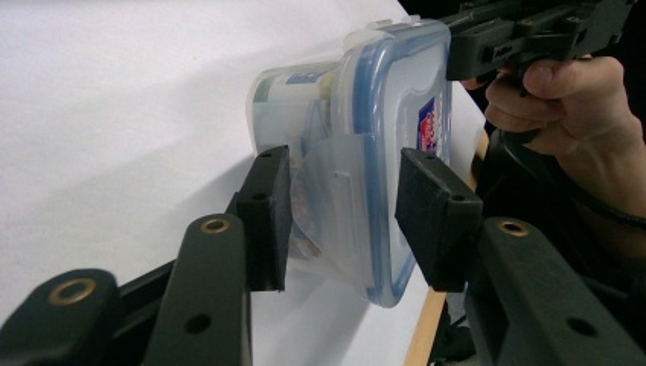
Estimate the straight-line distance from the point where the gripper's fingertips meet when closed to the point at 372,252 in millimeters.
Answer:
19

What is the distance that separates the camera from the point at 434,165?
0.318 ft

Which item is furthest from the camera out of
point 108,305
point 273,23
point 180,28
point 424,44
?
point 273,23

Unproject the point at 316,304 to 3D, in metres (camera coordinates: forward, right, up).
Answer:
(0.142, -0.002, -0.053)

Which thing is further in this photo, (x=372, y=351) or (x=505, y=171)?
(x=505, y=171)

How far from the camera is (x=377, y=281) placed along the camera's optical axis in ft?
0.392

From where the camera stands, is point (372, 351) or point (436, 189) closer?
point (436, 189)

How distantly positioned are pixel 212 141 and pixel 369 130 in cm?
7.9

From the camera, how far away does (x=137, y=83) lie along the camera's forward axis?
0.137m

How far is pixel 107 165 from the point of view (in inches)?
4.52

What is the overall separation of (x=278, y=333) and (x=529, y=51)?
0.184 meters

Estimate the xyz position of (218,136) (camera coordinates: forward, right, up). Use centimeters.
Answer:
(15.1, -4.7, 2.1)

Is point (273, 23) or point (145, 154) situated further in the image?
point (273, 23)

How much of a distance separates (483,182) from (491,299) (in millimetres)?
366

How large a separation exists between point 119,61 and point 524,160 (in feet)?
1.244

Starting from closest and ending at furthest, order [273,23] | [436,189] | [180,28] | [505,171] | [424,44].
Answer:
[436,189]
[424,44]
[180,28]
[273,23]
[505,171]

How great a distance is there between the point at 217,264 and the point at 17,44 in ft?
0.392

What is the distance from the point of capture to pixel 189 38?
0.549ft

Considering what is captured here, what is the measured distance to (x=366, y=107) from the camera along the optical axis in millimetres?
100

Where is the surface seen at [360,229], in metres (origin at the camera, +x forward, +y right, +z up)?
(0.114, 0.013, -0.016)

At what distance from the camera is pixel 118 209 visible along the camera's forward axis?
111mm

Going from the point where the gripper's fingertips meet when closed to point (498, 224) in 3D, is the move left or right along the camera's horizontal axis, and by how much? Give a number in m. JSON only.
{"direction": "right", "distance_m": 0.030}

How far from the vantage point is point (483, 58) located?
0.165 meters

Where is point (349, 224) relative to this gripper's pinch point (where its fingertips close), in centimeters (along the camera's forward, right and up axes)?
(0.4, -0.1, -0.8)

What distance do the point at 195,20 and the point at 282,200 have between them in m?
0.134

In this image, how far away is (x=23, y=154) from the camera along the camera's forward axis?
0.331ft

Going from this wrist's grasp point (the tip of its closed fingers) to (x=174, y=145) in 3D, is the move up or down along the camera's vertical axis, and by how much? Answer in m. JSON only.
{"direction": "up", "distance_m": 0.022}
